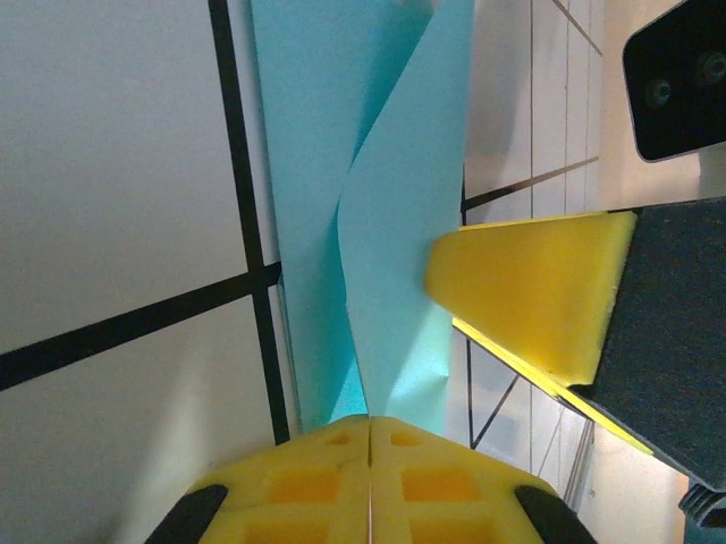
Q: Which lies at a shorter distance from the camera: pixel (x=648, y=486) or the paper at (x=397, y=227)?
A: The paper at (x=397, y=227)
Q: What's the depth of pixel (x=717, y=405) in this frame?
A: 7.9 centimetres
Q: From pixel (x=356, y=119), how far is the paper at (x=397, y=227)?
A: 2.6 centimetres
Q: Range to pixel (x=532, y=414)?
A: 28.1 centimetres
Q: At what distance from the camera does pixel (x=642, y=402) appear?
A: 8.1 centimetres
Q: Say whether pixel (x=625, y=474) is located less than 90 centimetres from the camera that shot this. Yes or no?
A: Yes
